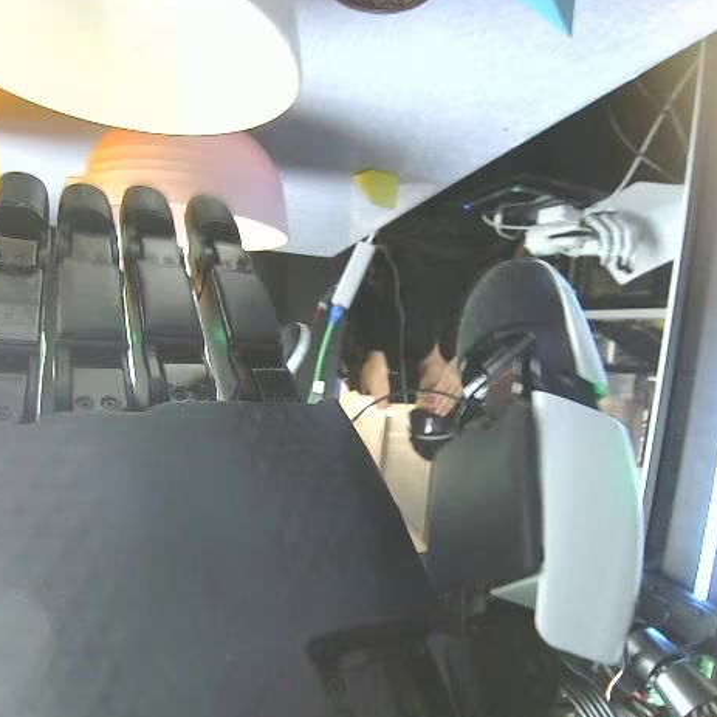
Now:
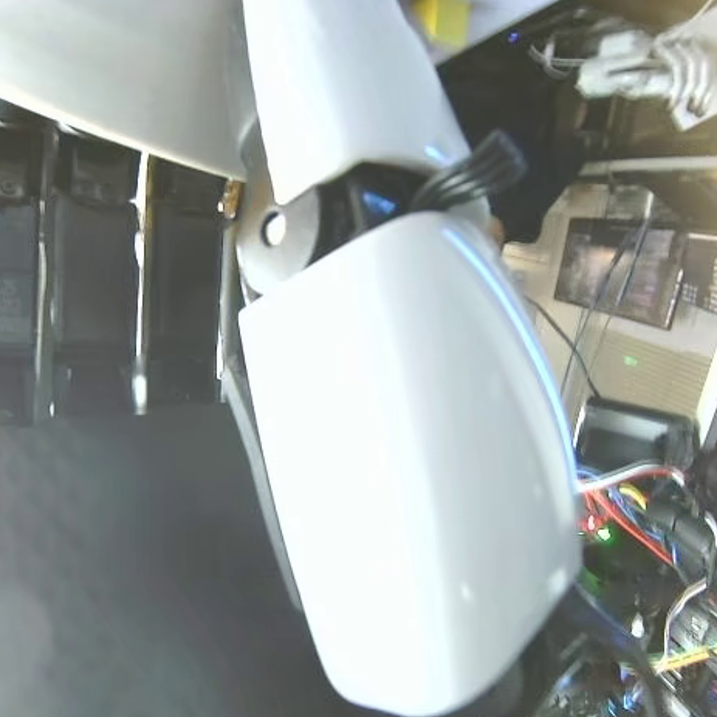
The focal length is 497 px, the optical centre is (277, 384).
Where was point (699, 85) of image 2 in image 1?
[624, 248]
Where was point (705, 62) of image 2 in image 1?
[627, 230]
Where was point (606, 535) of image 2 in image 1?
hidden
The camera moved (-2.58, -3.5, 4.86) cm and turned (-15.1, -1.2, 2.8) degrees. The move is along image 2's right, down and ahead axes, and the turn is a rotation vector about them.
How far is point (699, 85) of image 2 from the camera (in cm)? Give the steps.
Same point in image 1: (624, 248)
Lens distortion: too large to triangulate
Depth ~ 78.8 cm
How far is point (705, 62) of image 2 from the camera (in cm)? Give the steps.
Same point in image 1: (627, 230)
Lens distortion: too large to triangulate
Depth ~ 77.9 cm
